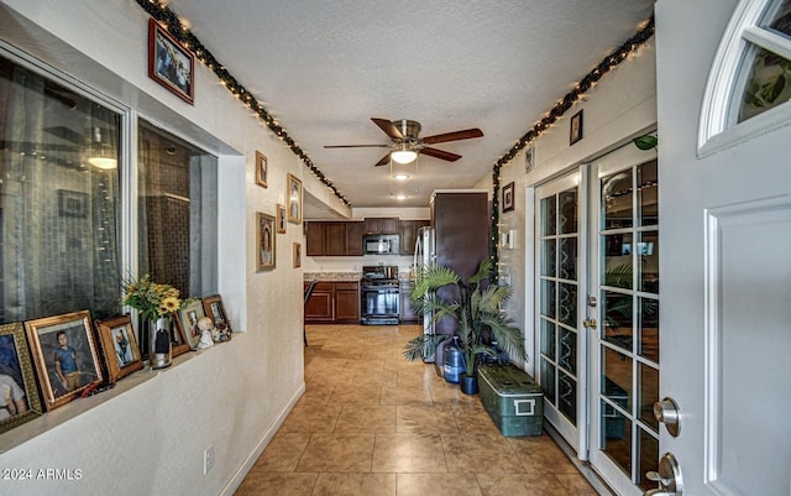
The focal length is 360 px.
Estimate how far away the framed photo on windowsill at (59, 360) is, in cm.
118.9
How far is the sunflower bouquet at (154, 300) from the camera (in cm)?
149.6
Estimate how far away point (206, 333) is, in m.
1.925
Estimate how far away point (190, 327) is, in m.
1.892
